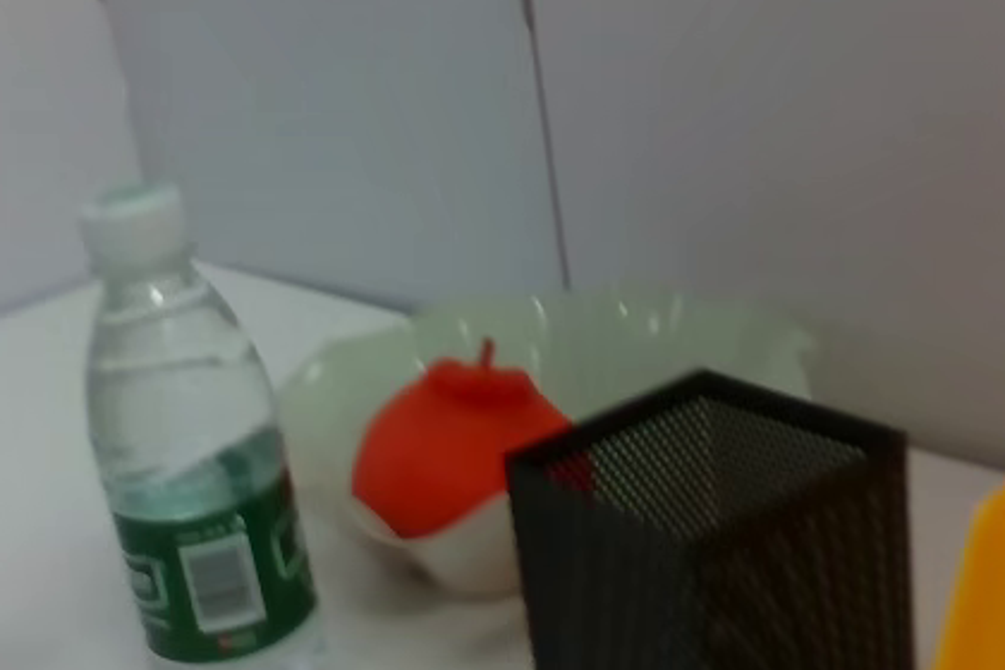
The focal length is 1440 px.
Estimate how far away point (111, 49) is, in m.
0.990
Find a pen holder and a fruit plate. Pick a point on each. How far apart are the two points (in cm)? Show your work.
Pen holder: at (716, 530), depth ≈ 32.6 cm
Fruit plate: at (594, 345), depth ≈ 63.6 cm
Gap in the image plane ≈ 4.9 cm
Depth gap = 63.6 − 32.6 = 31.0 cm
Straight-line distance = √(gap in the image plane² + depth gap²) = √(4.9² + 31.0²) = 31.4 cm
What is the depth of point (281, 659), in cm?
46.8
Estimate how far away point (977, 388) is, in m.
0.546
